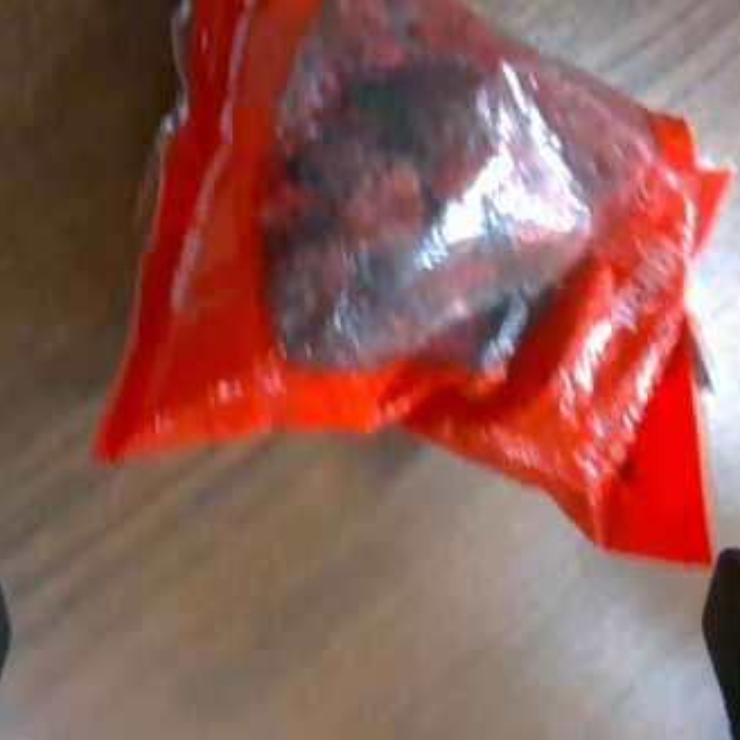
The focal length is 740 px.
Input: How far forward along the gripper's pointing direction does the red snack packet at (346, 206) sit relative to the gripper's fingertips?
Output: 3.7 cm
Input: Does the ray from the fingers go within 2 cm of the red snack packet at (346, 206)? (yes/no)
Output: no
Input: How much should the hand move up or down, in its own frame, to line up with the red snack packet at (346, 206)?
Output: up 4.1 cm
